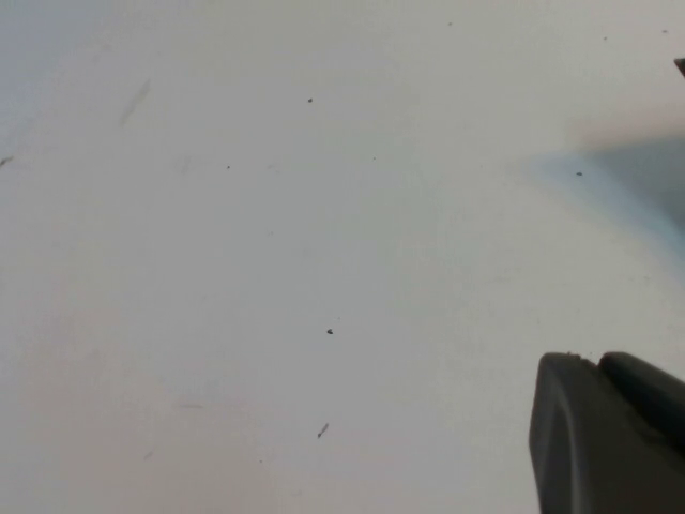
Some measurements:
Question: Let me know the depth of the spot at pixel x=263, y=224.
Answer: 12.2 in.

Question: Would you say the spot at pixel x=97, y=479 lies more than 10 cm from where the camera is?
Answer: Yes.

